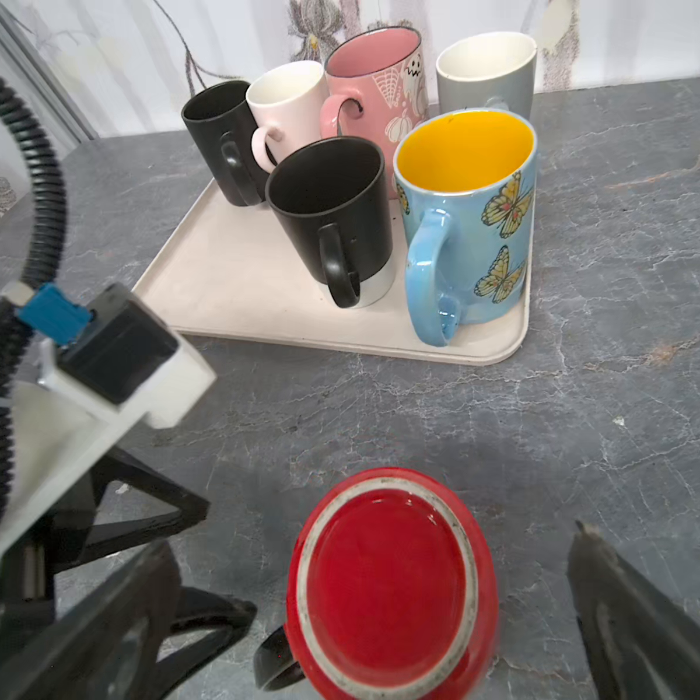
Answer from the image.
The black mug at (x=327, y=185) is roughly 7.5 cm across.
The vector from the dark handle at (x=342, y=278) to the black mug at (x=327, y=185) has a length of 11.1 cm.
